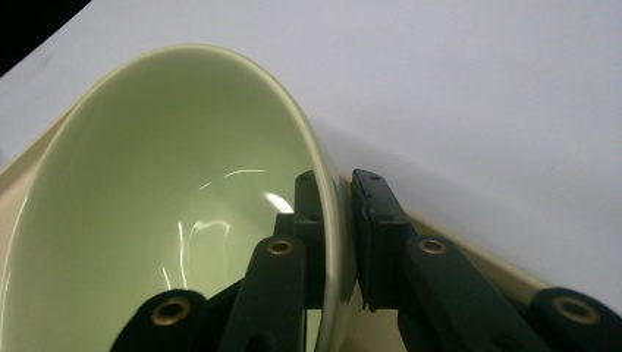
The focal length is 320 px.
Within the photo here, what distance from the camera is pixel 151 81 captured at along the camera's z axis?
0.140 metres

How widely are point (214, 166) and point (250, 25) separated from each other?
129 mm

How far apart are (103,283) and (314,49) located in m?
0.184

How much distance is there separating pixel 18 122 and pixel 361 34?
0.314 meters

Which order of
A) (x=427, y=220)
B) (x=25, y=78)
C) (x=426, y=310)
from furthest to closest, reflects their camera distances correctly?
(x=25, y=78) → (x=427, y=220) → (x=426, y=310)

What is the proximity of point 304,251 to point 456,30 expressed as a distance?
0.174 meters

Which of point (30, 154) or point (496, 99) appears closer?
point (496, 99)

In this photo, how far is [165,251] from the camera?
0.177 m

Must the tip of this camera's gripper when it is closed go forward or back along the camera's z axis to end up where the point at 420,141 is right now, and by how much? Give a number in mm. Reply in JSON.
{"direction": "forward", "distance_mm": 44}

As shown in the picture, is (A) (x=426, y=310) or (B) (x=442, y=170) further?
(B) (x=442, y=170)

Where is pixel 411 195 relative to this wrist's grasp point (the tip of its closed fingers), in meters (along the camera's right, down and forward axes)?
(0.037, 0.003, 0.032)

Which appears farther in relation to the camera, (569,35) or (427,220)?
(569,35)

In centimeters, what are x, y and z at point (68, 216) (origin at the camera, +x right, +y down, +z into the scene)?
(-12.2, 2.0, 16.0)

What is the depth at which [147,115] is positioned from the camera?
160 mm

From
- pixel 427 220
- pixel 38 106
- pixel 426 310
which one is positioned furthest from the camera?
pixel 38 106

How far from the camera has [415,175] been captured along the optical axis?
149 millimetres

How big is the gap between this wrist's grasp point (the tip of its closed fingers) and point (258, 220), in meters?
0.067

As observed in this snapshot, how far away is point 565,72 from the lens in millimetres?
150

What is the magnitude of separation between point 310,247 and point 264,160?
0.334 ft

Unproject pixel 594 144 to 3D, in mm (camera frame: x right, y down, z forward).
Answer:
(118, -13, 132)

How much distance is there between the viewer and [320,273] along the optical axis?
75mm

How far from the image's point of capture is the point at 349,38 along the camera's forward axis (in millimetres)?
206

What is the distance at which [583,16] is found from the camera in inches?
6.37

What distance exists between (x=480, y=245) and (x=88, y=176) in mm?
187

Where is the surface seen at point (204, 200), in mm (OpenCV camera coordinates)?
(-60, 14, 182)

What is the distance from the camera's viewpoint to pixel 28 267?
0.459ft

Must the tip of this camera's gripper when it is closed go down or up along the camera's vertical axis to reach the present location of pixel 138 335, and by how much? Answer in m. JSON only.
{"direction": "down", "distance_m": 0.019}
